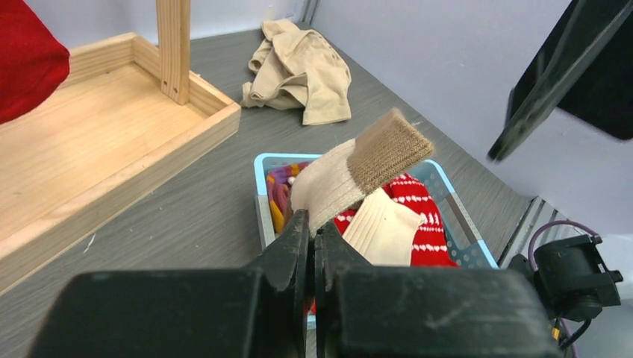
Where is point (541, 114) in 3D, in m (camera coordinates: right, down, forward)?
(0.092, -0.027, 0.131)

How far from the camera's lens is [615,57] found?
5.89 inches

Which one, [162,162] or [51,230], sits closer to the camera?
[51,230]

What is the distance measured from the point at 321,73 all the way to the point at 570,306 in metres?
0.530

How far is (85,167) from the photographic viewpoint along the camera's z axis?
0.408 meters

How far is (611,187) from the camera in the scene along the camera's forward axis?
1.980 ft

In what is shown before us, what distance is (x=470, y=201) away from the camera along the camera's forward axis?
2.017 ft

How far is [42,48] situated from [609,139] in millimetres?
801

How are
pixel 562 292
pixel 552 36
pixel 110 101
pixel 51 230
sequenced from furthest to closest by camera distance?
pixel 110 101, pixel 562 292, pixel 51 230, pixel 552 36

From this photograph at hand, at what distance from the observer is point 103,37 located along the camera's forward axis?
559 millimetres

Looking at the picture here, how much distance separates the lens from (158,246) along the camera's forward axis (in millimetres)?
380

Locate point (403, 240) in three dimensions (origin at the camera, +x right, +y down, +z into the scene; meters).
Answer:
(0.098, 0.067, 0.363)

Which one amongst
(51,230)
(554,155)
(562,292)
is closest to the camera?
(51,230)

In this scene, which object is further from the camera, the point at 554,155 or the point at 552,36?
the point at 554,155

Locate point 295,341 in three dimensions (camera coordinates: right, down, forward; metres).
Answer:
(-0.004, 0.033, 0.067)

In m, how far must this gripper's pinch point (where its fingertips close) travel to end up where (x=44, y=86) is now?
0.229

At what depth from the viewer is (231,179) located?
0.472m

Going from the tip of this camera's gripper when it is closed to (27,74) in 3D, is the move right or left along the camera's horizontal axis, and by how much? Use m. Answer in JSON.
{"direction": "left", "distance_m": 0.194}

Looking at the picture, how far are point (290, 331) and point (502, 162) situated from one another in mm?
772

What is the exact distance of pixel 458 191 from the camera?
62.3cm

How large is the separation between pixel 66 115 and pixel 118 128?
6.8cm

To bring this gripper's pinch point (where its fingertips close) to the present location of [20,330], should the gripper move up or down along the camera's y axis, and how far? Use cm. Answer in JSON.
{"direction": "down", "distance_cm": 11.9}

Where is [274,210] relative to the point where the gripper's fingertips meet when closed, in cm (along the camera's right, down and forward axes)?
(-4.4, 1.5, 20.5)

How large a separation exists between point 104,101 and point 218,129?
18.0cm

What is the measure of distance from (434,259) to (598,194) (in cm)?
47.7

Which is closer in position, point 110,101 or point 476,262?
point 476,262

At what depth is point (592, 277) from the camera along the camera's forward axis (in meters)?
0.369
